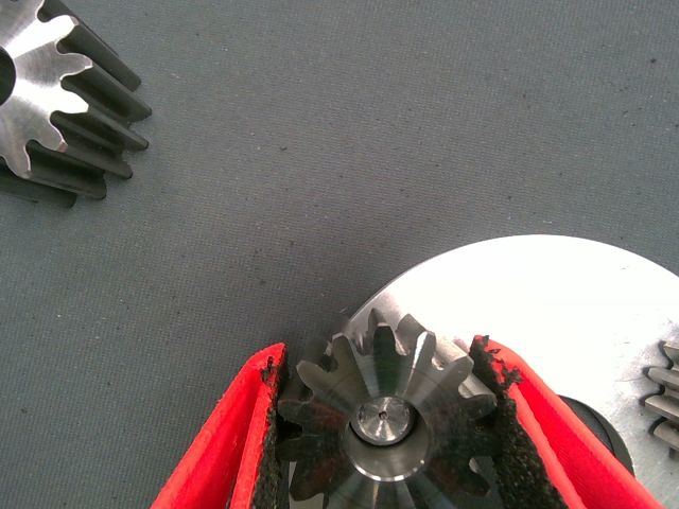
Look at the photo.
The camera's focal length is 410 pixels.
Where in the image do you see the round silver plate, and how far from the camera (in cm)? <529, 308>, 11.0cm
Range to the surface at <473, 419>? Approximately 7.5cm.
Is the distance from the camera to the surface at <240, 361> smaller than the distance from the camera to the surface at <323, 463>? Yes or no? No.
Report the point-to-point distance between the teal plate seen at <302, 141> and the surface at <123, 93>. Not in the image.
